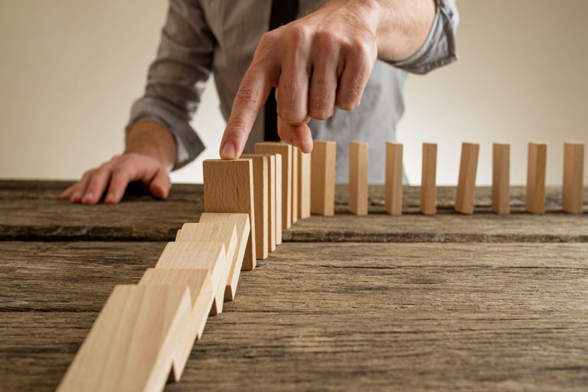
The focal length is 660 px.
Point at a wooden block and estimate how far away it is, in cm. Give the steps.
Location: (232, 195)
Opposite edges: (220, 159), (254, 267)
Size in pixels = √((254 - 220)² + (267 - 159)²) = 113 px
True size ≈ 7.5 cm
Distance = focal length × true size / size in pixels = 660 × 7.5 / 113 = 43.8 cm
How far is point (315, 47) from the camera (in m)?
0.46
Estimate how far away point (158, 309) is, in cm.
33.4
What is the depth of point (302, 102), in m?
0.46
